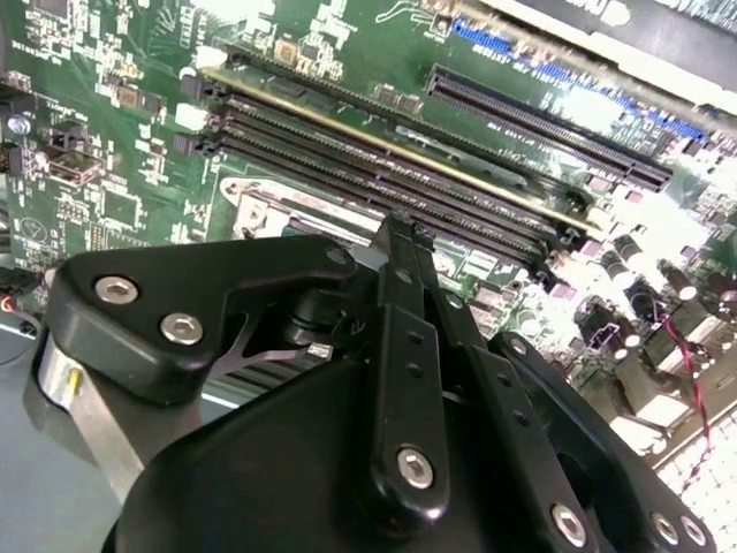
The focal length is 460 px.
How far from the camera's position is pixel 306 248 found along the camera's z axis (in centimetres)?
10.8

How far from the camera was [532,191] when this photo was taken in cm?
15.0

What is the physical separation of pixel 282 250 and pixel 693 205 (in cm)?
15.8

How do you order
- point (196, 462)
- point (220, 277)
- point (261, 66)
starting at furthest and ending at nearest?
point (261, 66), point (220, 277), point (196, 462)

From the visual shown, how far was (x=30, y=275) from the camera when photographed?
0.220m

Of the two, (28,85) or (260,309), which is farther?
(28,85)

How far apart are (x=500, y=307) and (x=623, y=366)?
0.214 feet

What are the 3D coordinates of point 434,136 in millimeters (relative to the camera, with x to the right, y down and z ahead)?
(24, -49, 162)

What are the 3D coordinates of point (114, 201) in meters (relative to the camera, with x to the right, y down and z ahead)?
(-0.109, -0.032, 0.196)

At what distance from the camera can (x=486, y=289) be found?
19.1cm

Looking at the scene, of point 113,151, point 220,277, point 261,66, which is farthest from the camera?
point 113,151

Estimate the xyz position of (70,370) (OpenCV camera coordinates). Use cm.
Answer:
(-4.7, 1.5, 7.2)

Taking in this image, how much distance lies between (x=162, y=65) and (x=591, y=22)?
143mm

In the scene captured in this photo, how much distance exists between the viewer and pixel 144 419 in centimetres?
6.8

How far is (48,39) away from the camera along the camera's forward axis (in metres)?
0.163

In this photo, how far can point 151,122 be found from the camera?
175 mm

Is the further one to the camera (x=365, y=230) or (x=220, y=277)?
(x=365, y=230)

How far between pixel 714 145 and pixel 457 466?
15.3cm

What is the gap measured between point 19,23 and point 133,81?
0.137 ft

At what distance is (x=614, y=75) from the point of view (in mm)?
87

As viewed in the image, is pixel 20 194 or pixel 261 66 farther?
pixel 20 194

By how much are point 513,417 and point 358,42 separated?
0.129 metres

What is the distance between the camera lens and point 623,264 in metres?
0.182
